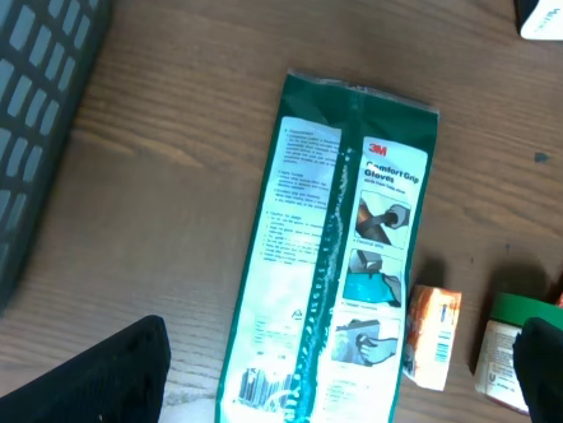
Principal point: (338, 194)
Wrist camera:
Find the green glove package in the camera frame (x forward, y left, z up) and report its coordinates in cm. (31.1, 2.0, -12.8)
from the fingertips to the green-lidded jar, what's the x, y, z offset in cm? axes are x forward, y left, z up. (25.2, -15.0, -6.3)
